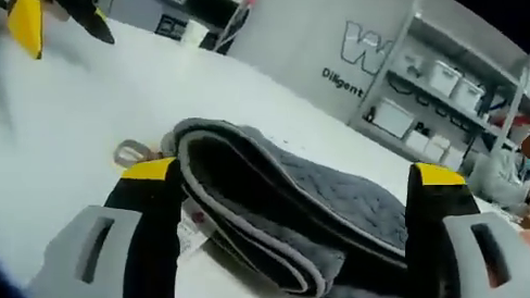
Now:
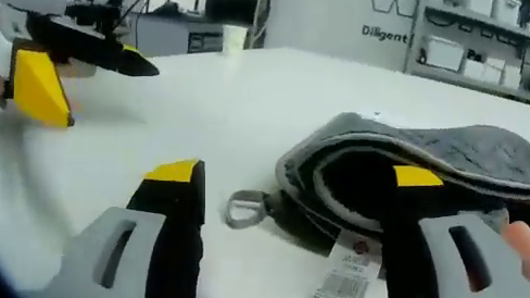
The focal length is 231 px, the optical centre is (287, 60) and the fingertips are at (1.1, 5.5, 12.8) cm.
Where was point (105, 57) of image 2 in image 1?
[80, 12]
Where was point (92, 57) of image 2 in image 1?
[70, 7]
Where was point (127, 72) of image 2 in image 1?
[91, 31]
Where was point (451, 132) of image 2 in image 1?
[320, 168]
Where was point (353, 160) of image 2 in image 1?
[209, 147]
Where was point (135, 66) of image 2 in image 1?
[98, 29]
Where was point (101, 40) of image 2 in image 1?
out of view
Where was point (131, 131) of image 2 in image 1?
[81, 78]
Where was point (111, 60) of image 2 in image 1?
[83, 16]
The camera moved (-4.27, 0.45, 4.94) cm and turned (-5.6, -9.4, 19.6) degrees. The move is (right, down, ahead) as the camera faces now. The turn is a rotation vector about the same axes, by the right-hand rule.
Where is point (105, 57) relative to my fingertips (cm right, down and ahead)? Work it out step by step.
Same point in image 1: (80, 12)
Lens distortion: too large to triangulate
Estimated depth ≈ 17.3 cm
Right of the camera ≈ -17.8 cm
Down from the camera ≈ -0.4 cm
Offset = (right, down, depth) - fingertips = (-17.8, -0.4, 17.3) - (1.1, 5.5, 12.8) = (-18.9, -5.9, 4.5) cm
Between the fingers? no
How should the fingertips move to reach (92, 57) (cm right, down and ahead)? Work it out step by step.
Same point in image 1: (70, 7)
Lens distortion: too large to triangulate
Estimated depth ≈ 16.4 cm
Right of the camera ≈ -19.0 cm
Down from the camera ≈ -0.4 cm
Offset = (right, down, depth) - fingertips = (-19.0, -0.4, 16.4) - (1.1, 5.5, 12.8) = (-20.1, -5.9, 3.6) cm
Between the fingers? no
